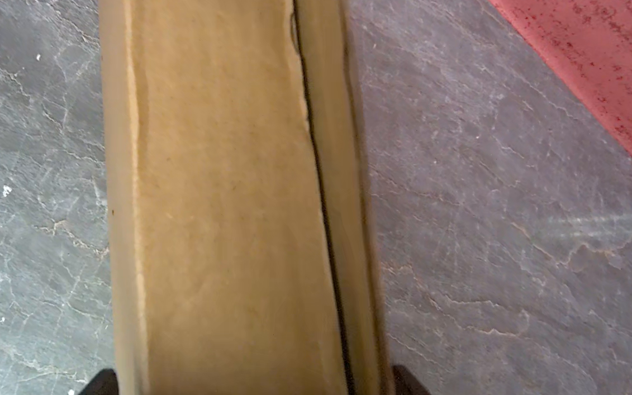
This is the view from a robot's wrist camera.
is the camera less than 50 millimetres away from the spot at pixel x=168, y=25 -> no
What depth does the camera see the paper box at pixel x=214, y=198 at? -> 76 millimetres
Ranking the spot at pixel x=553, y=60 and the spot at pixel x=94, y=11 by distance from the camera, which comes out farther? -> the spot at pixel x=553, y=60
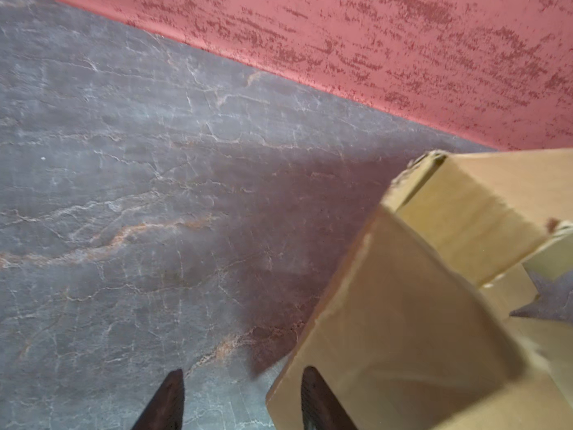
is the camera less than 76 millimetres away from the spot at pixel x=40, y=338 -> no
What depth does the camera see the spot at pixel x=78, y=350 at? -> 154 millimetres
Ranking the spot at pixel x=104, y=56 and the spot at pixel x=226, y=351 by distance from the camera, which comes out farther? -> the spot at pixel x=104, y=56
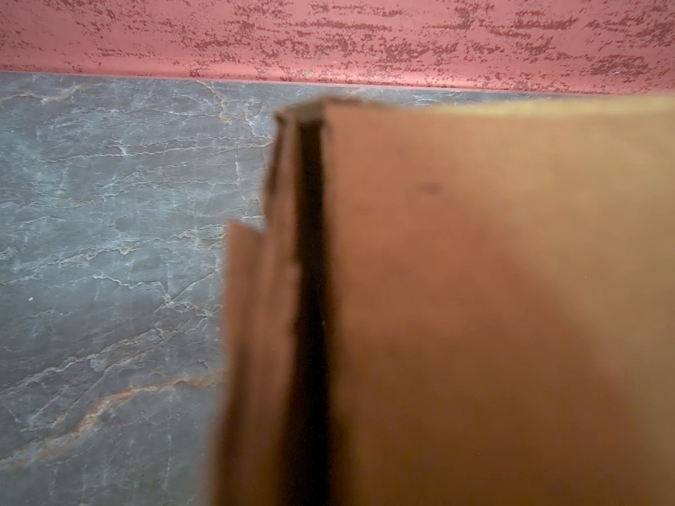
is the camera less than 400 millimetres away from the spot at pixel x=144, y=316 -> yes
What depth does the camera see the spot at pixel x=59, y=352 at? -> 173 millimetres
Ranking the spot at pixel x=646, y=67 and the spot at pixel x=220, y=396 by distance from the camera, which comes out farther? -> the spot at pixel x=646, y=67
